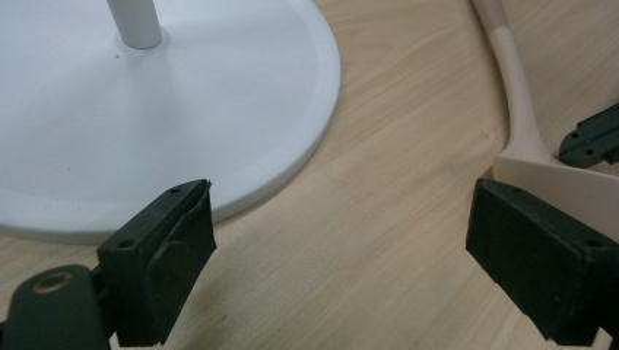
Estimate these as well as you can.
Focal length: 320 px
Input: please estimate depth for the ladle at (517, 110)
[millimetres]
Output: 199 millimetres
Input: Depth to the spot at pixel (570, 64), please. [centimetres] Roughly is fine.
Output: 25 centimetres
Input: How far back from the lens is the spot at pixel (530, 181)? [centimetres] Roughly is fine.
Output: 14 centimetres
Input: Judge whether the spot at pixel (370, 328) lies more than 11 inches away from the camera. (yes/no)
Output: no
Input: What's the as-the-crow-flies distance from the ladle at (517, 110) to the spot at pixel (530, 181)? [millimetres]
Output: 78 millimetres
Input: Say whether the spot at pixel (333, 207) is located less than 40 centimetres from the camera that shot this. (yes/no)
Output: yes
